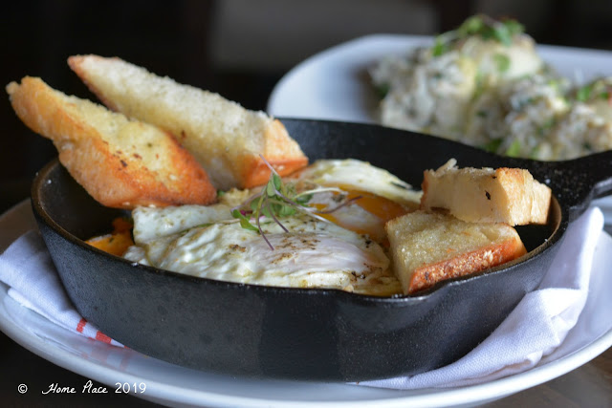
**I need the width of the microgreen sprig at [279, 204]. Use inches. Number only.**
1.6

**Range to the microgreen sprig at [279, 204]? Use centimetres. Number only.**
37.2

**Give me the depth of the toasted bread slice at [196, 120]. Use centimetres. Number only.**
43.0

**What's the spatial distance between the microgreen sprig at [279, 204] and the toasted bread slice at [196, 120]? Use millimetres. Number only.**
73

